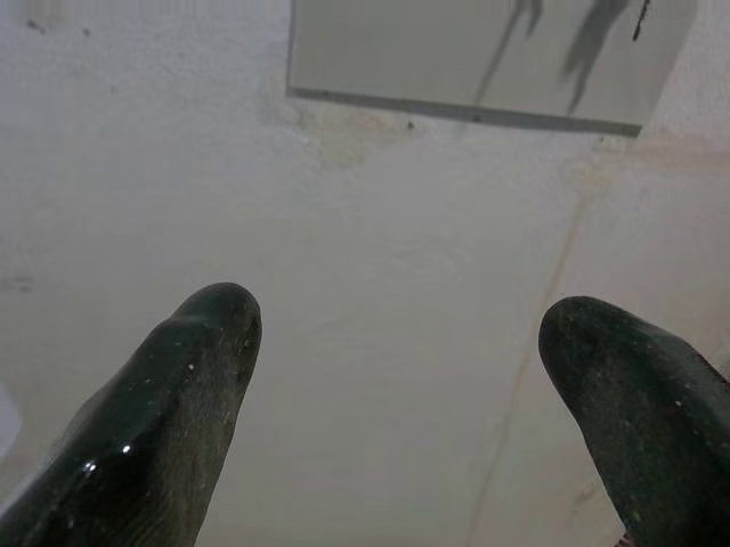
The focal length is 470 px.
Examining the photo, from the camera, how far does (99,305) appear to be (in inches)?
13.99

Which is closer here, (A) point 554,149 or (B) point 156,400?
(B) point 156,400

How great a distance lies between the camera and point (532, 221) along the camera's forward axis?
1.326ft

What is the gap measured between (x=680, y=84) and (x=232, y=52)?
0.34 metres

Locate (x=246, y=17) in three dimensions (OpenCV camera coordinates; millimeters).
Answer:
(-74, -156, 281)

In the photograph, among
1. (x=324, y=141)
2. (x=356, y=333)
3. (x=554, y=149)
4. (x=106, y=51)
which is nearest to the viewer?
(x=106, y=51)

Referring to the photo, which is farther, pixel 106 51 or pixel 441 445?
pixel 441 445

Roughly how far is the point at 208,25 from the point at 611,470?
1.000ft

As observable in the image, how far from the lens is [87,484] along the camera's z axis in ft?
0.17

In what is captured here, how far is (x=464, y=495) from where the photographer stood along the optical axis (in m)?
0.59

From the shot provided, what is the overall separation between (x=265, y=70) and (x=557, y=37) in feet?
0.67

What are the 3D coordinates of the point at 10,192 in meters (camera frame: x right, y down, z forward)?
(-0.234, -0.053, 0.301)

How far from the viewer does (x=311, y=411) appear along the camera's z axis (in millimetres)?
458

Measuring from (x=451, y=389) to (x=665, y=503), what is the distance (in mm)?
433

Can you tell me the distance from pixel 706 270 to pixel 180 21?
0.54 m

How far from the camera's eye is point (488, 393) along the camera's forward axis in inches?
19.82

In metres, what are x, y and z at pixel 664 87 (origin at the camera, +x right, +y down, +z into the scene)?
(0.234, -0.147, 0.364)

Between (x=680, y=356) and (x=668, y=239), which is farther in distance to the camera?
(x=668, y=239)

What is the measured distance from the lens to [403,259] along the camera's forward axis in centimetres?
39.4

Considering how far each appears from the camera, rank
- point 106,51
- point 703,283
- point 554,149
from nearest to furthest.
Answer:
point 106,51 < point 554,149 < point 703,283

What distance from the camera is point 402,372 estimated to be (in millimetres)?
459

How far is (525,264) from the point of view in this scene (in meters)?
0.43

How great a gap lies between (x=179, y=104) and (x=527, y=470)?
57.0cm
